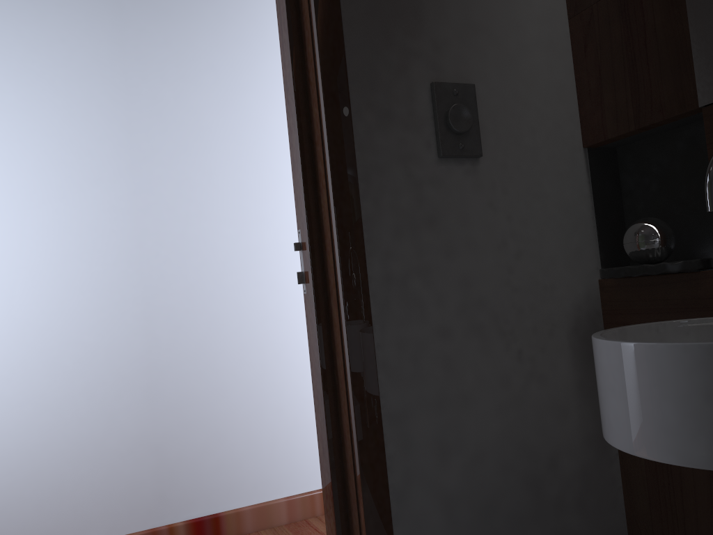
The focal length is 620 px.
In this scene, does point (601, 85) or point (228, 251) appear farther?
point (228, 251)

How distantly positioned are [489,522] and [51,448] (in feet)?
5.97

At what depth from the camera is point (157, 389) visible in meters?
2.55

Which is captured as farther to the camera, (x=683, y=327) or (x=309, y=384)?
(x=309, y=384)

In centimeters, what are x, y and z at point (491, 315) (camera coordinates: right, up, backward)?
(30, -10, -135)

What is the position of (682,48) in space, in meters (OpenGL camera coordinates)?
(0.65, 0.44, -1.23)

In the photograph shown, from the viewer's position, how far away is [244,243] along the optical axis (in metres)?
2.75

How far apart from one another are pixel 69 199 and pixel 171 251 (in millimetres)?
445

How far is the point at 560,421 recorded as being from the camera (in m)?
1.40

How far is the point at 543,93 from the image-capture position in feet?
4.78

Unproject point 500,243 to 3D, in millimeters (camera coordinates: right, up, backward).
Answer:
(321, 53, -1372)

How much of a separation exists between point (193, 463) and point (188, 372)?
38 centimetres

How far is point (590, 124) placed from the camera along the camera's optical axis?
4.81 feet

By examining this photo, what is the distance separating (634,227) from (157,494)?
2.11 meters

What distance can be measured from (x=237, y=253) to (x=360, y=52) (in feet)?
5.27

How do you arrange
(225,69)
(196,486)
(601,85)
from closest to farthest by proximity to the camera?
(601,85)
(196,486)
(225,69)

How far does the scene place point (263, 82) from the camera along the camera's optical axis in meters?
2.85

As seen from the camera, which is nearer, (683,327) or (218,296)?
(683,327)

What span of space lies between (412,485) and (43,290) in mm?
1813

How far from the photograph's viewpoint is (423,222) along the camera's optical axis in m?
1.30

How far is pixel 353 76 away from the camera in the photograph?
126 centimetres

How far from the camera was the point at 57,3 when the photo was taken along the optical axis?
252cm

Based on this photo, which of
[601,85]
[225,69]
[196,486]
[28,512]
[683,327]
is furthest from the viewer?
[225,69]
